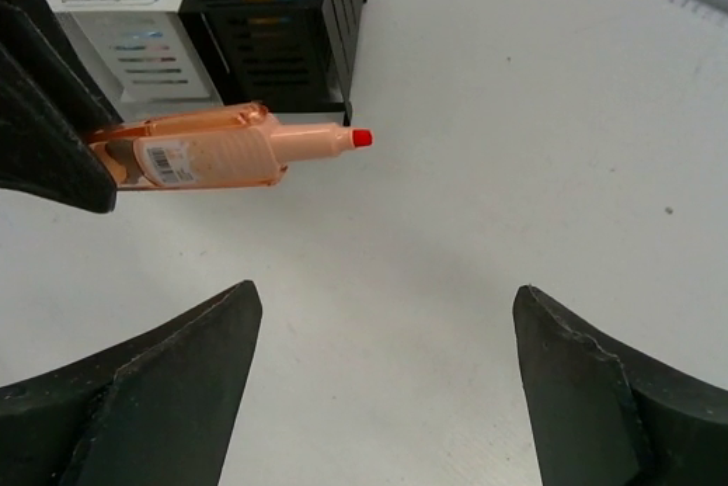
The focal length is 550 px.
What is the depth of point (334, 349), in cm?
40.1
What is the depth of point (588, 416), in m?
0.092
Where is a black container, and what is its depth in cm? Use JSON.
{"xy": [282, 54], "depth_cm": 43.9}
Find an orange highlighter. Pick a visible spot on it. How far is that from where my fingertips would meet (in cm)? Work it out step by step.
Where the fingertips would meet: at (385, 298), depth ≈ 14.9 cm
Orange highlighter: at (222, 148), depth ≈ 17.2 cm
Forward = object depth − fingertip depth = 17.2 − 14.9 = 2.3 cm
Right of the fingertips ≈ -5.2 cm
Down from the fingertips ≈ -4.4 cm
Straight-line distance = √(forward² + right² + down²) = √(2.3² + (-5.2)² + (-4.4)²) = 7.2 cm
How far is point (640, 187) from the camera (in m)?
0.450
